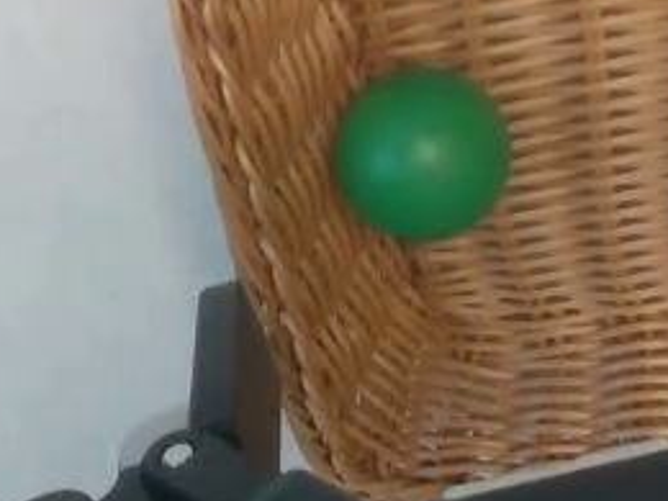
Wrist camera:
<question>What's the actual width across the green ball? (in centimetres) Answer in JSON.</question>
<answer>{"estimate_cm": 4.4}</answer>
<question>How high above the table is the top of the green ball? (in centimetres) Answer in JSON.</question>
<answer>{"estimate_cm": 4.5}</answer>
